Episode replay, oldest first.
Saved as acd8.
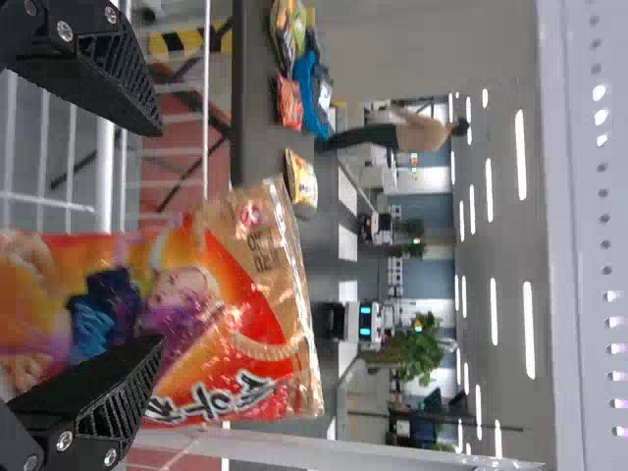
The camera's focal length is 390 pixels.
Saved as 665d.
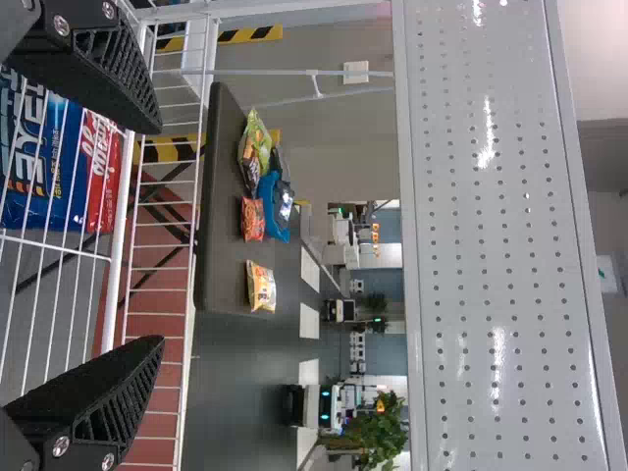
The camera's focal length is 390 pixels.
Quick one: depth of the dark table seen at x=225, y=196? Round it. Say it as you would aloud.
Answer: One hundred thirty centimetres.
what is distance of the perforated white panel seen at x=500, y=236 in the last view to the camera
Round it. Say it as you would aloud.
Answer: Thirty-nine centimetres.
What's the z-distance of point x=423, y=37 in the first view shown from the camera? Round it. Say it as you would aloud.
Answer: One hundred sixty-four centimetres.
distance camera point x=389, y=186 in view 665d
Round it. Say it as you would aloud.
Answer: Two hundred twenty centimetres.
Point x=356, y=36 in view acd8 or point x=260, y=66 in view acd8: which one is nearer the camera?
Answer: Point x=260, y=66 in view acd8.
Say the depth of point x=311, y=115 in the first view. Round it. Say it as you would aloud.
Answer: One hundred fifty-one centimetres.
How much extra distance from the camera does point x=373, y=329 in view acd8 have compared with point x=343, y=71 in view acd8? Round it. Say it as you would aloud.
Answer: Two hundred ninety centimetres.
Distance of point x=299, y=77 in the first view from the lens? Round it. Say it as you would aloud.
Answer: One hundred forty-one centimetres.
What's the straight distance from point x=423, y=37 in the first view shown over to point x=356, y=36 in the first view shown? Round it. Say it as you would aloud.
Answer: Twenty-eight centimetres.
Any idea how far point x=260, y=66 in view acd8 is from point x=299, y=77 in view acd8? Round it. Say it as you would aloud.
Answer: Twenty-eight centimetres.
